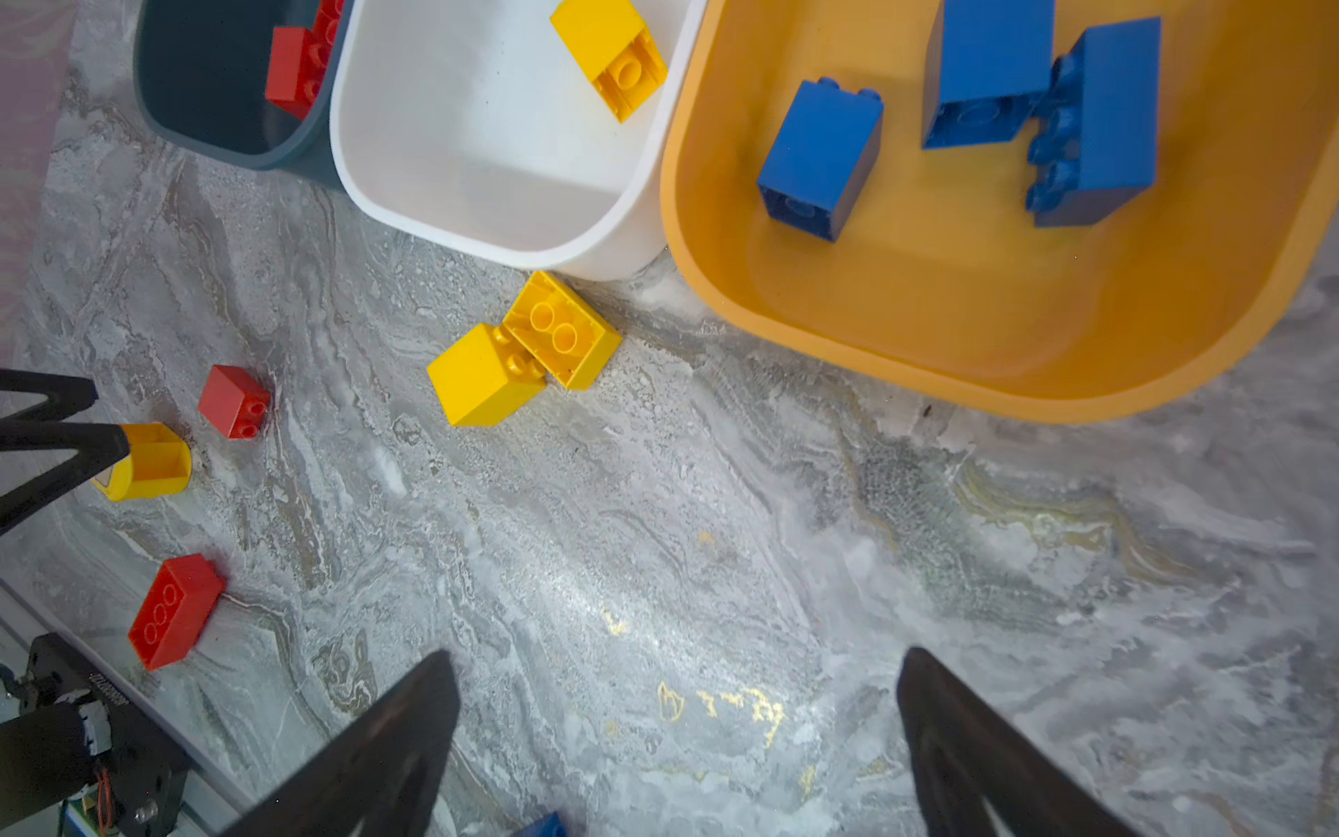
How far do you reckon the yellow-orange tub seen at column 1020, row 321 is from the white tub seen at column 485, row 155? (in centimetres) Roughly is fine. 27
